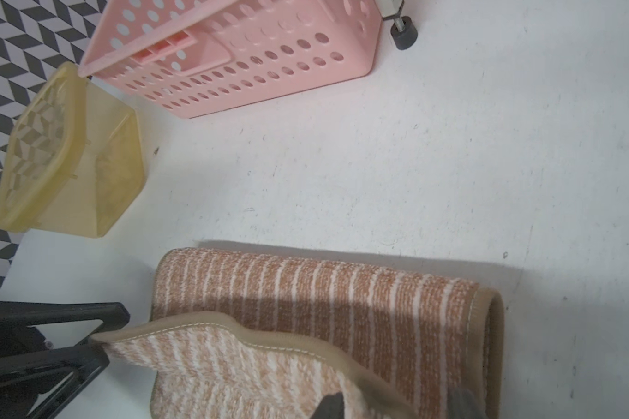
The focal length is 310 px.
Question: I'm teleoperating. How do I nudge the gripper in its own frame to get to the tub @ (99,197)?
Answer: 10.4 inches left, 1.2 inches down, 8.8 inches forward

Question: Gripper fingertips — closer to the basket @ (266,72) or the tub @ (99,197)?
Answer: basket

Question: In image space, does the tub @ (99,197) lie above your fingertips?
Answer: yes

